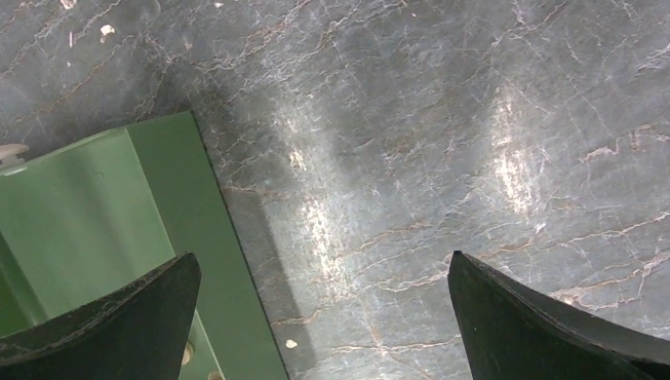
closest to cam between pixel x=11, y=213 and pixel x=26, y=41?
pixel x=26, y=41

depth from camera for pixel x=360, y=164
roughly 22.6 centimetres

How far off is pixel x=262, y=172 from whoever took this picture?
roughly 23.8 centimetres

